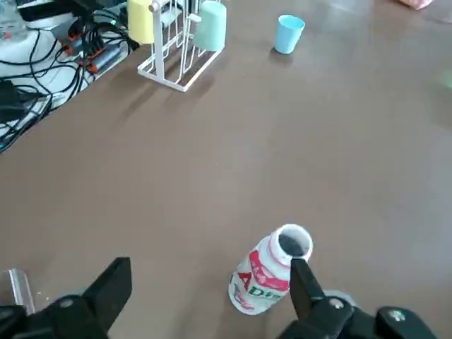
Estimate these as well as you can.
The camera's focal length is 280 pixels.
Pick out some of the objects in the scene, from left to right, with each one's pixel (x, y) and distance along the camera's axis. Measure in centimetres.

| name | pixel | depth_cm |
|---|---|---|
| yellow cup | [140, 18] | 56.4 |
| white wire cup rack | [174, 61] | 71.7 |
| light blue cup | [210, 33] | 60.2 |
| white plastic bottle | [262, 279] | 28.0 |
| light blue cup | [289, 29] | 74.5 |

